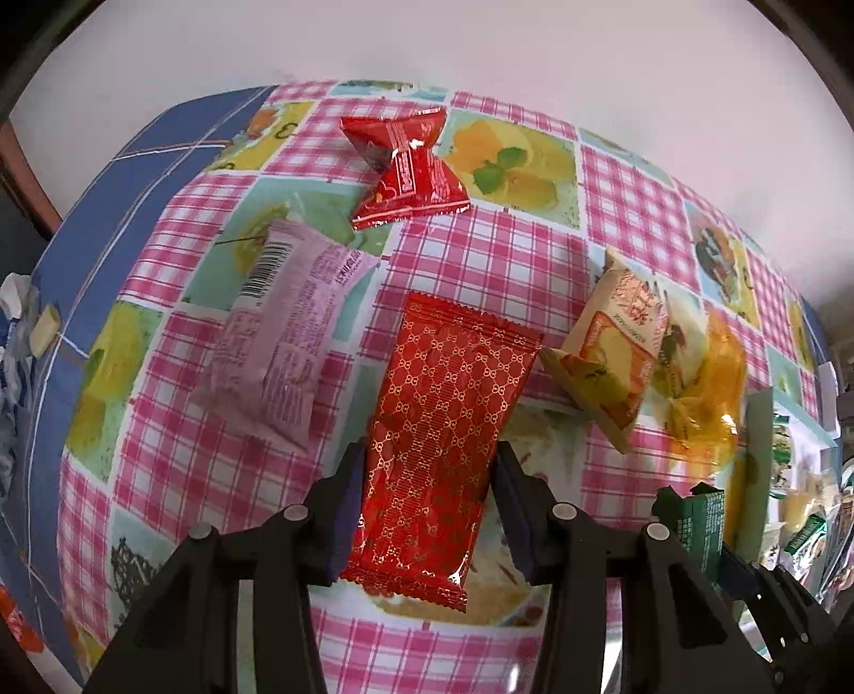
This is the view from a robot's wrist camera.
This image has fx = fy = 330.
If one arm comes in from the left edge of the photo and another from the right, which arm is farther from the pink sachet at (259, 379), right or left?
Answer: right
Shove the pink sachet at (259, 379) away from the red patterned packet at (455, 379): does it go left or right in this picture?
Answer: left
